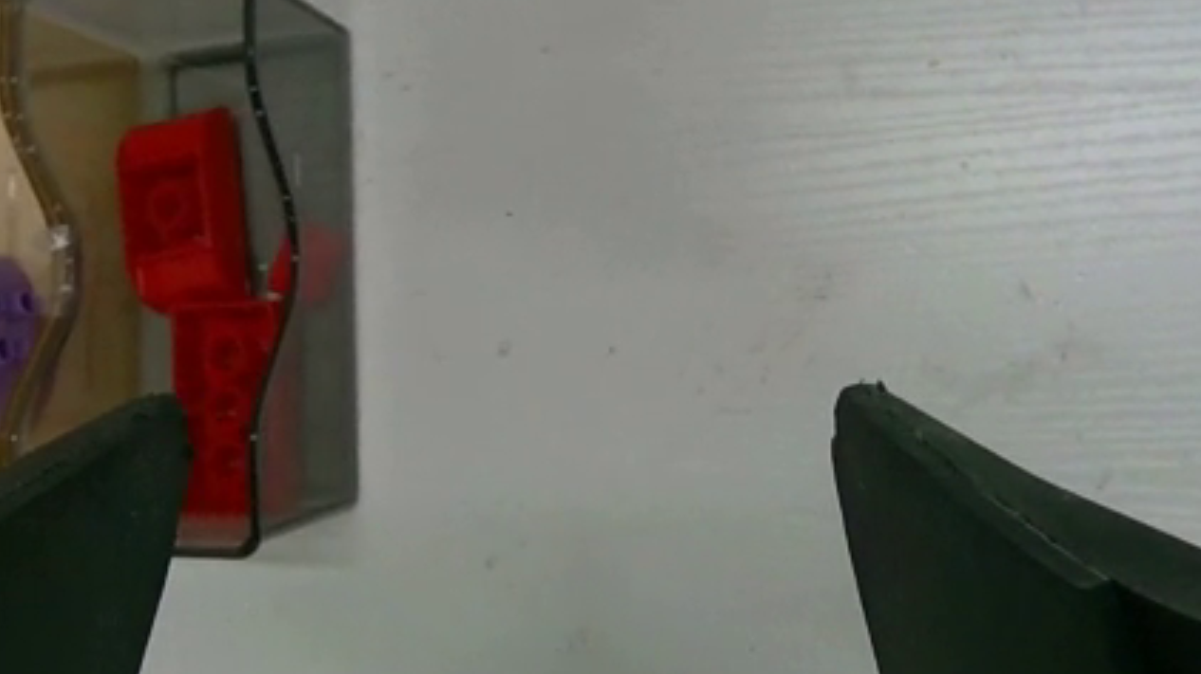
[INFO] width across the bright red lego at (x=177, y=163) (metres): 0.037
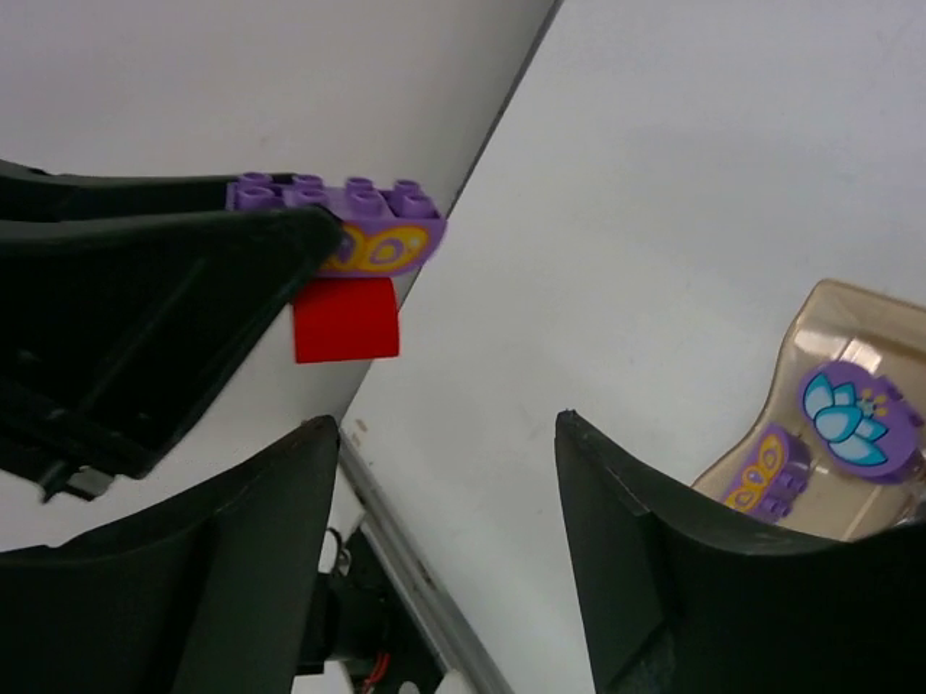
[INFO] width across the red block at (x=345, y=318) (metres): 0.031
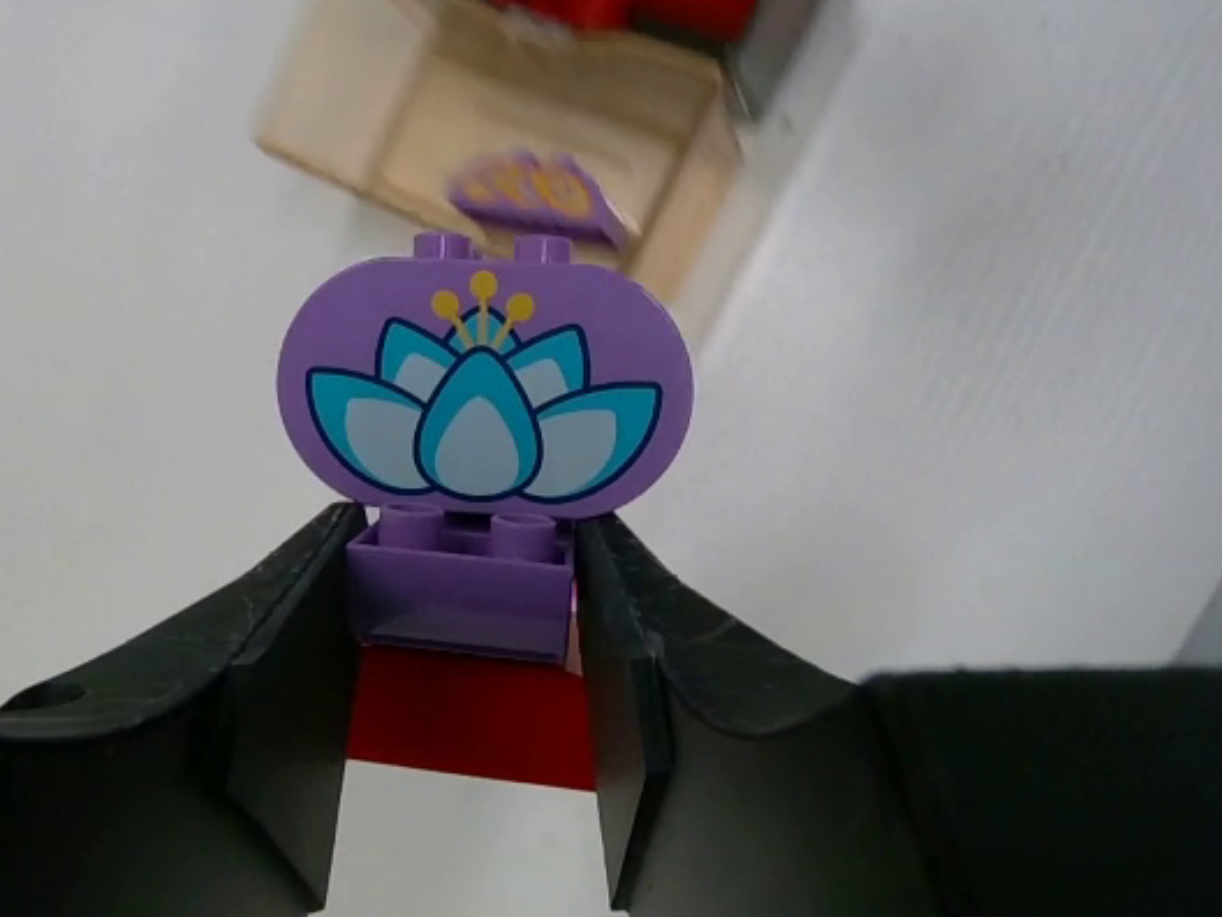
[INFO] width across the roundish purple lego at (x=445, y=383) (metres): 0.039
